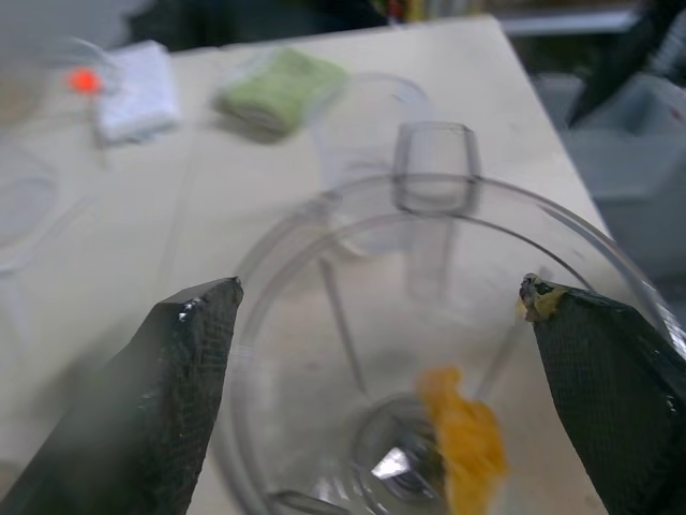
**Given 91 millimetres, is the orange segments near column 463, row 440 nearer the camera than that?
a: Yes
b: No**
b

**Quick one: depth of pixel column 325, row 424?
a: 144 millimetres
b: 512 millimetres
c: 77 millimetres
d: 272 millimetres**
d

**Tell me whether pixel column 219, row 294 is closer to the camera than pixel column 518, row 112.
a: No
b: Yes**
b

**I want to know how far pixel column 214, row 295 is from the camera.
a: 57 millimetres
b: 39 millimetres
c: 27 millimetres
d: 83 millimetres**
d

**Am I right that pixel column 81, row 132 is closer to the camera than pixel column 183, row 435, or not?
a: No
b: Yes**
a

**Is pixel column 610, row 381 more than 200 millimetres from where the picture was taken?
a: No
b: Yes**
a

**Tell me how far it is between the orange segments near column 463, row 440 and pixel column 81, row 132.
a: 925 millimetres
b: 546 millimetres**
b

